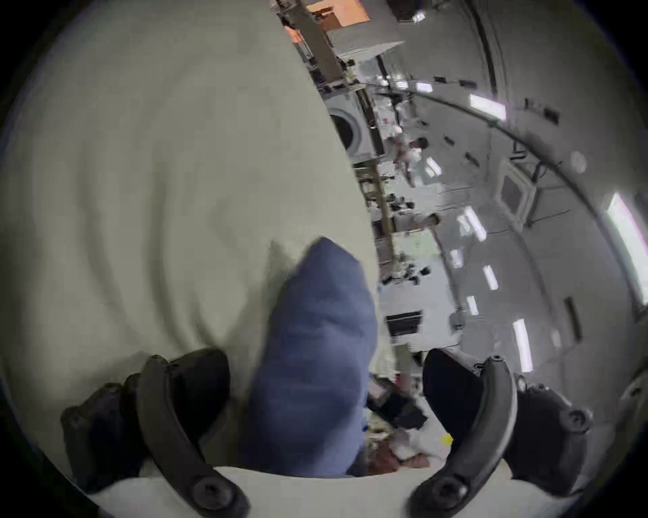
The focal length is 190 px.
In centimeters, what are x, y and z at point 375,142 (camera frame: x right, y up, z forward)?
(40.2, 92.0, 129.6)

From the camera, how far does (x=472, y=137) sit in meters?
4.953

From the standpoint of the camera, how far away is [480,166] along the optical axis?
532.5cm

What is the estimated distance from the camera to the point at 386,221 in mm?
1919

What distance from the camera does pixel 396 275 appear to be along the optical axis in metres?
4.223

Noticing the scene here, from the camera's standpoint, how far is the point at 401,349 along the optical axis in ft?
10.503

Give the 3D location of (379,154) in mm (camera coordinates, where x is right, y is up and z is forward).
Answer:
(446, 855, 1381)

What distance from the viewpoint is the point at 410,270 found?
3.995 metres

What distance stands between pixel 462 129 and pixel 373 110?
8134 mm

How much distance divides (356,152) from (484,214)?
782.5 cm

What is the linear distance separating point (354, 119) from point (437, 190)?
21.349 ft

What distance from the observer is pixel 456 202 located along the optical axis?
19.822 ft

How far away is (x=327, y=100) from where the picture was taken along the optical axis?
1.053m

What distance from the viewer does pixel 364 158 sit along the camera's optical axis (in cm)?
141.6

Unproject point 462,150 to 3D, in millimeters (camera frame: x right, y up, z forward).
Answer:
(6143, 4858, 6225)
